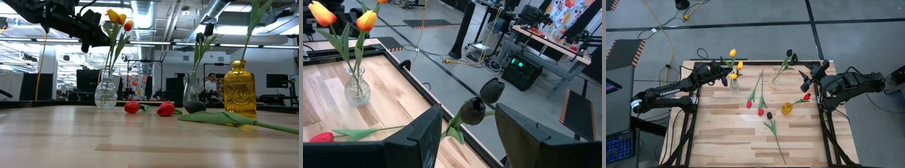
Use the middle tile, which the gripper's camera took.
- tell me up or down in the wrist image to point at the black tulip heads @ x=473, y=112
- Down
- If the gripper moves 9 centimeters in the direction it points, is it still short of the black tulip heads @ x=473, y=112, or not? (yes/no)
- No
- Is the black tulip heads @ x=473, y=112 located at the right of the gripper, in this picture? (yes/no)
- Yes
